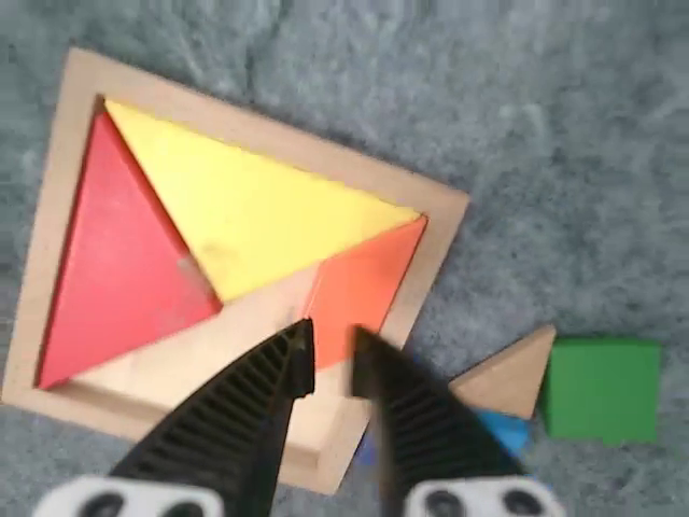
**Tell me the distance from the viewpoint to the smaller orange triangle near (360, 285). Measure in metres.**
0.158 m.

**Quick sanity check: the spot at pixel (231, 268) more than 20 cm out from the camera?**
Nope.

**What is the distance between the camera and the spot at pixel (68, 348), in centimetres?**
I'd say 16.4 cm.

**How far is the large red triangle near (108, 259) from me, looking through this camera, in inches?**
6.1 in or so.

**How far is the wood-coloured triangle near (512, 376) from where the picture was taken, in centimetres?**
About 17.0 cm from the camera.

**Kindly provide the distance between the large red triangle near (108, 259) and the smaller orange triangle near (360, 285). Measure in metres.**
Somewhere around 0.080 m.

